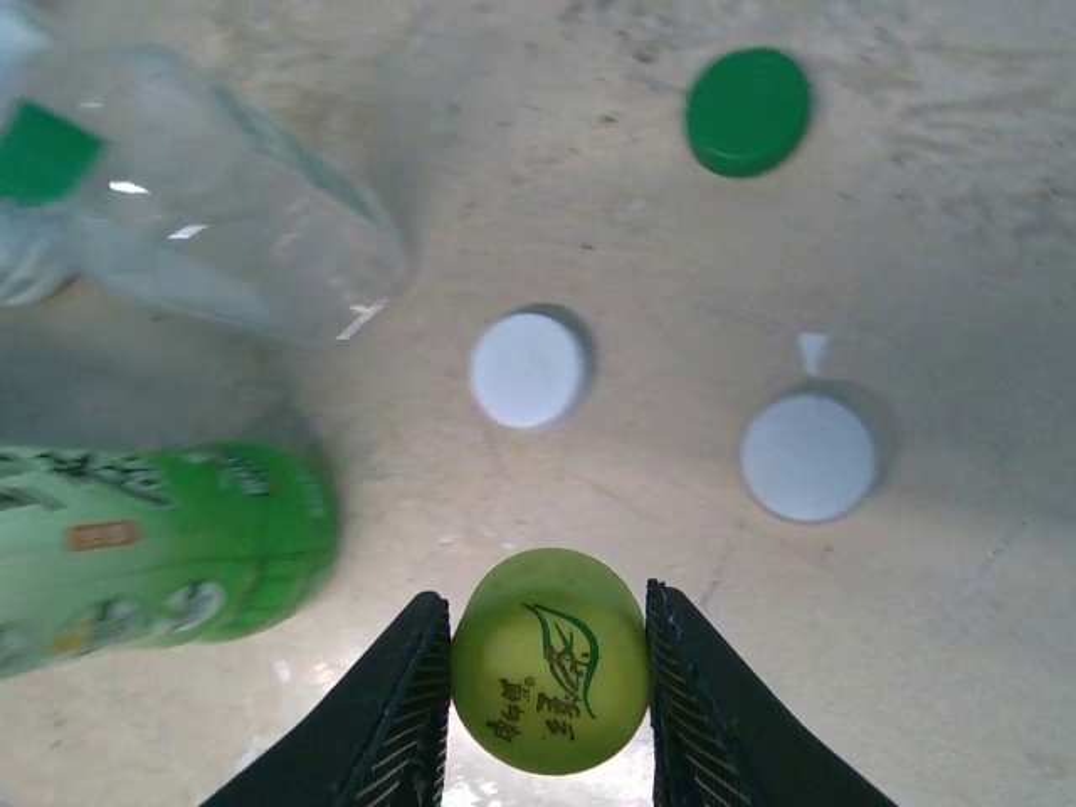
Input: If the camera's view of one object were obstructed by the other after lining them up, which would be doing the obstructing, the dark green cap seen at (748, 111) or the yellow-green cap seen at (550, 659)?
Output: The yellow-green cap.
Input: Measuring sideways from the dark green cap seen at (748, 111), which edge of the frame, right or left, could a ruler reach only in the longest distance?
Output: Left.
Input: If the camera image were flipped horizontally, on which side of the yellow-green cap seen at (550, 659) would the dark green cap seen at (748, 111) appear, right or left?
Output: Left.
